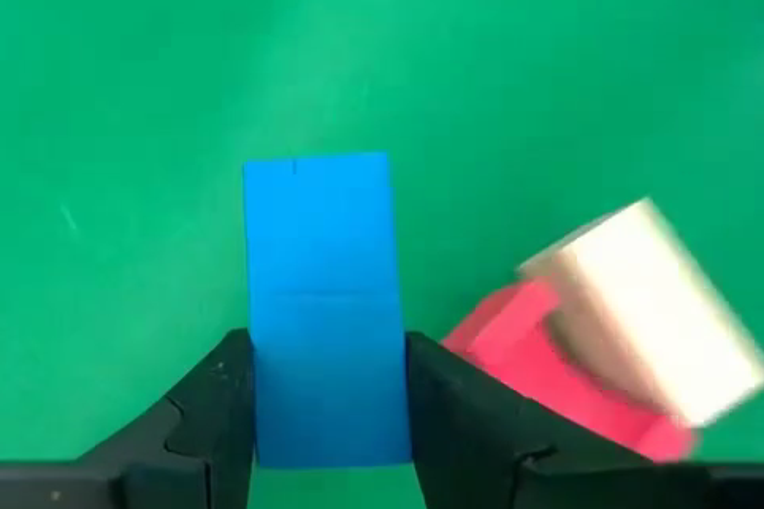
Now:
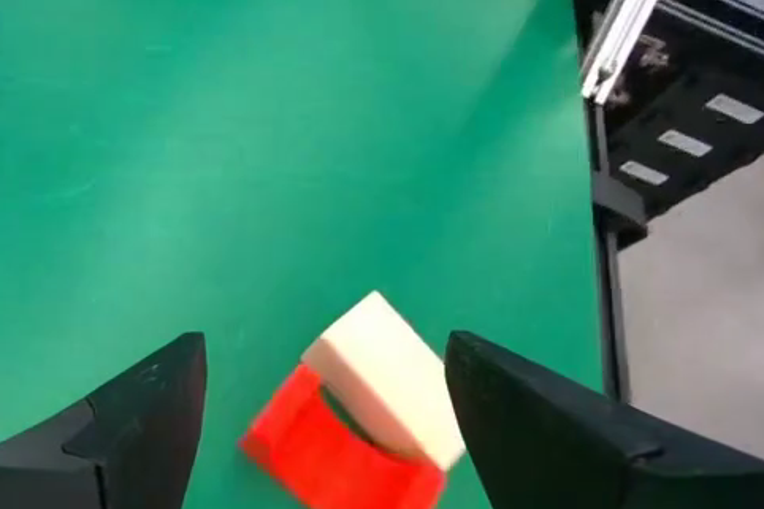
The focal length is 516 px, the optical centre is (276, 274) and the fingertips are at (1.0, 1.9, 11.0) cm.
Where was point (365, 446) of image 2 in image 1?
[590, 386]
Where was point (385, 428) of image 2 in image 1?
[623, 368]
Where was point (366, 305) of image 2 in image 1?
[627, 217]
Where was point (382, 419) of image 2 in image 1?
[622, 357]
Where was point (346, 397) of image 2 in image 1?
[579, 328]
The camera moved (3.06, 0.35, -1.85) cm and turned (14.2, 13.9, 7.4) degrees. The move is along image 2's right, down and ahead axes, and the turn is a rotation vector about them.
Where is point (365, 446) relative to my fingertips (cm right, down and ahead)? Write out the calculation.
Same point in image 1: (590, 386)
Lens distortion: small
Corrected for the turn = (590, 386) rotated by (-14.2, -13.9, -7.4) degrees = (473, 475)
Shift in x = 473 - 365 = 108 px
Pixels from centre = 473 - 276 = 197 px
Depth = (focal length * move right - pixels from centre * move ahead) / shift = (516 * 3.06 - 197 * (-1.85)) / 108 = (1578.96 - (-364.45)) / 108 = 1943.41 / 108 = 18.0 cm
Right of the camera = (x - centre x) * depth / focal length = (365 - 276) * 18.0 / 516 = 3.1 cm
Down from the camera = (y - centre y) * depth / focal length = (446 - 274) * 18.0 / 516 = 6.0 cm
Offset = (right, down, depth) - fingertips = (3.1, 6.0, 18.0) - (1.0, 1.9, 11.0) = (2.1, 4.1, 7.0) cm
Between the fingers? no
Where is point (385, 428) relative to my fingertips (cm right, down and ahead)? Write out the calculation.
Same point in image 1: (623, 368)
Lens distortion: small
Corrected for the turn = (623, 368) rotated by (-14.2, -13.9, -7.4) degrees = (495, 452)
Shift in x = 495 - 385 = 110 px
Pixels from centre = 495 - 276 = 219 px
Depth = (focal length * move right - pixels from centre * move ahead) / shift = (516 * 3.06 - 219 * (-1.85)) / 110 = (1578.96 - (-405.15)) / 110 = 1984.11 / 110 = 18.0 cm
Right of the camera = (x - centre x) * depth / focal length = (385 - 276) * 18.0 / 516 = 3.8 cm
Down from the camera = (y - centre y) * depth / focal length = (428 - 274) * 18.0 / 516 = 5.4 cm
Offset = (right, down, depth) - fingertips = (3.8, 5.4, 18.0) - (1.0, 1.9, 11.0) = (2.8, 3.5, 7.0) cm
Between the fingers? no
